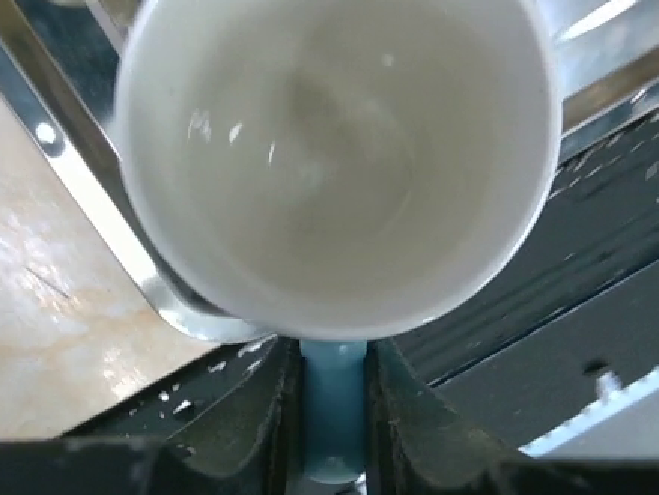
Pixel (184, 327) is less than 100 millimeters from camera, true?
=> no
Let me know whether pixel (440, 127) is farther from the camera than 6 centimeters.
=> yes
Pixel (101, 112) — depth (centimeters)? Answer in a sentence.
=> Pixel (101, 112) has a depth from the camera of 21.6 centimeters.
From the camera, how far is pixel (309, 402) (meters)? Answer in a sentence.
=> Pixel (309, 402) has a depth from the camera of 0.119 meters.
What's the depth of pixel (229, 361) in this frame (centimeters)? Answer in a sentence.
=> From the viewpoint of this photo, pixel (229, 361) is 25.1 centimeters away.
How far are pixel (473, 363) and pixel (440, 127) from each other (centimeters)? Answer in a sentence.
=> Going straight from pixel (473, 363) to pixel (440, 127) covers 15.7 centimeters.
